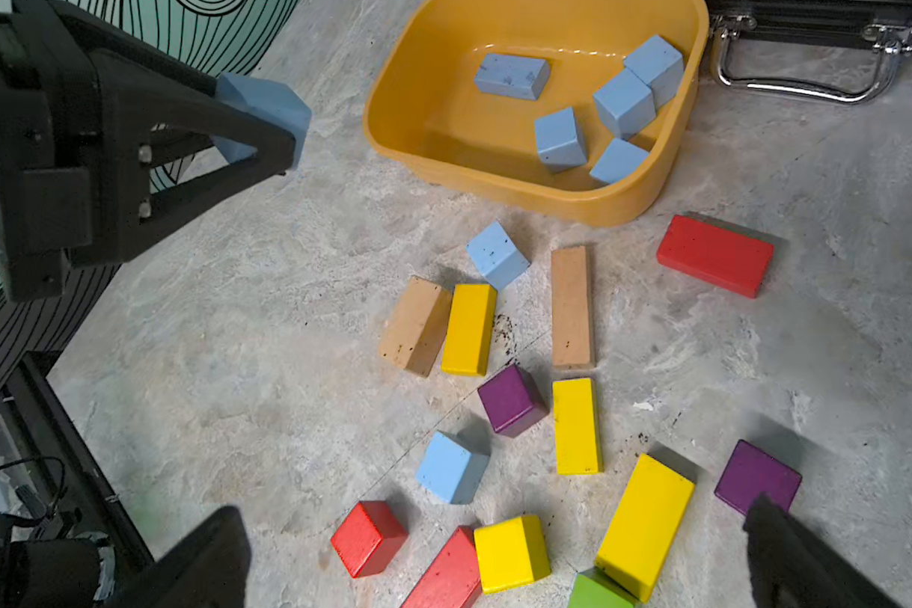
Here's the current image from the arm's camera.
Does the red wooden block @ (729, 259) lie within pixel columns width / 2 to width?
yes
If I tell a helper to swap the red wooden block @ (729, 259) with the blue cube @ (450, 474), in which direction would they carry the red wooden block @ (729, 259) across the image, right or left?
left
